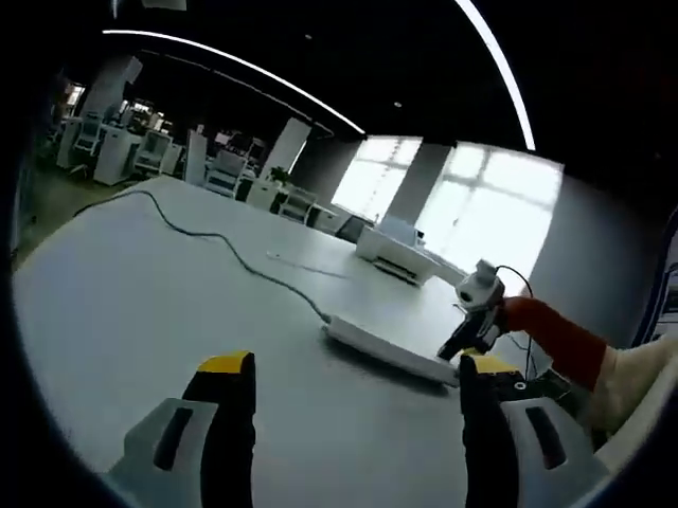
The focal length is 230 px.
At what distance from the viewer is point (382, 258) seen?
1123 millimetres

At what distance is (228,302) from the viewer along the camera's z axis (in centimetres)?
26.0

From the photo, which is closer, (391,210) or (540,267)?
(540,267)

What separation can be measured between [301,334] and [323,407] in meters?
0.120

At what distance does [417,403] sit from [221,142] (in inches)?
250.65

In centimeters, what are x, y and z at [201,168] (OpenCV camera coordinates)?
(-103.7, -57.6, 117.6)

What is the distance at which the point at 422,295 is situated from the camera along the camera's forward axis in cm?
92.9

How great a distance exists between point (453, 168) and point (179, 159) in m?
5.472

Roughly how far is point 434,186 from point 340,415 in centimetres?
318.8

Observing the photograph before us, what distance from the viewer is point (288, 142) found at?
196.14 inches

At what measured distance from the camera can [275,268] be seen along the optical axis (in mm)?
458

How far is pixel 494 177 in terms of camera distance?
2318 mm

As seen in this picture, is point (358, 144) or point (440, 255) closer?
point (440, 255)

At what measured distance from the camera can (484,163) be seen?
2.448 meters

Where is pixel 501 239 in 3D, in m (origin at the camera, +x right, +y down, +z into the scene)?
(1.683, -0.157, 2.142)

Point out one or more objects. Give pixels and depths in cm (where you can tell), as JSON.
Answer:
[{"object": "power strip", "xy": [381, 347], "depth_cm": 27.7}, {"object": "white printer", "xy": [397, 254], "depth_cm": 109.8}, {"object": "orange sleeve", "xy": [556, 341]}]

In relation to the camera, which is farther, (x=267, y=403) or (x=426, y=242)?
(x=426, y=242)

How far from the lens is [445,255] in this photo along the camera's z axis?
102.73 inches
